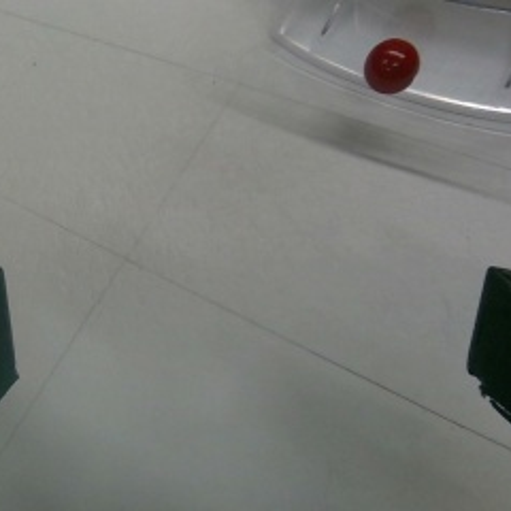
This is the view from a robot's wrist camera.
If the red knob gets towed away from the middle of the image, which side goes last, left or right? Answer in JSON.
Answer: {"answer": "left"}
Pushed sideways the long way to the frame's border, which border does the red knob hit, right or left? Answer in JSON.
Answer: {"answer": "left"}
